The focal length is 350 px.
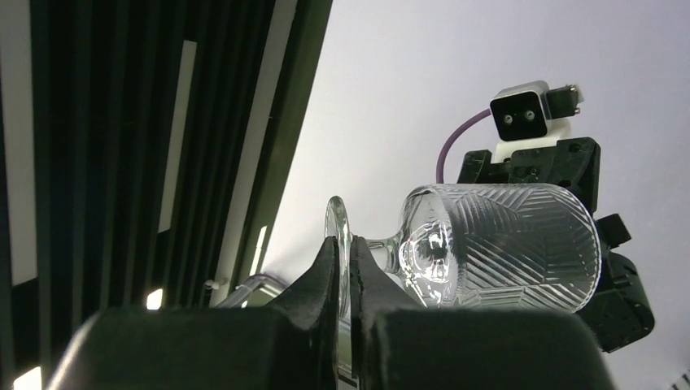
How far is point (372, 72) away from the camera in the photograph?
2.392 feet

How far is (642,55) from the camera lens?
0.564 m

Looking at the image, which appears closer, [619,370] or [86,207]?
[619,370]

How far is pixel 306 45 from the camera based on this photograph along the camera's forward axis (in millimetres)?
2390

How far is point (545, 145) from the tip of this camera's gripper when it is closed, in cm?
21.7

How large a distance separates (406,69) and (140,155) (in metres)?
1.650

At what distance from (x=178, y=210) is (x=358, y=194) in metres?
1.953

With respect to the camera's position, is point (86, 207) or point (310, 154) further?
point (86, 207)

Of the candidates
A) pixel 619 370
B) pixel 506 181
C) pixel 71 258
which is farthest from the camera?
pixel 71 258

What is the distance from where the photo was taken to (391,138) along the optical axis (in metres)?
0.754

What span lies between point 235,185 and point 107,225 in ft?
3.509

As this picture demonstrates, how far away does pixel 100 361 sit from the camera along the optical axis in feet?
0.101

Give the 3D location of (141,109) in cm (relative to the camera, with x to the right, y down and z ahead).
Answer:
(-101.9, -44.4, 172.3)

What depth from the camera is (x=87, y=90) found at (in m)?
1.432

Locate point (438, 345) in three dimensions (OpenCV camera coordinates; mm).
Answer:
(8, 13, 32)

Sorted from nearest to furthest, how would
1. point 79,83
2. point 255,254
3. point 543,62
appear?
point 543,62 → point 79,83 → point 255,254

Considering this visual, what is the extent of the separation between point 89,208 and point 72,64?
0.726 m

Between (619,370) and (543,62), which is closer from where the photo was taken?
(543,62)

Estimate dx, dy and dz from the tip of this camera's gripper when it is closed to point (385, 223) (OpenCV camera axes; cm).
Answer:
(8.6, 3.9, 66.8)

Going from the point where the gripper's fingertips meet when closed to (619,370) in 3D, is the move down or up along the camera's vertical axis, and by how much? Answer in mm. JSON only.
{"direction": "down", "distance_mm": 338}

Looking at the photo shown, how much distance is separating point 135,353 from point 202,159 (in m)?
2.455

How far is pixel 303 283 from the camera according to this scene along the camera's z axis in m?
0.092

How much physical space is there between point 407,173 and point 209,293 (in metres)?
2.849

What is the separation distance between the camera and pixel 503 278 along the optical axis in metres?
0.148

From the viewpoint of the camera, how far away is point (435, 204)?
159 millimetres

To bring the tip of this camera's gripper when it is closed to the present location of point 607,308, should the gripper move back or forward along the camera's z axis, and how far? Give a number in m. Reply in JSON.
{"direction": "forward", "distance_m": 0.146}

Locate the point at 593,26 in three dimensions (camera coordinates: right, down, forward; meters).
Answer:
(0.406, -0.286, 0.576)
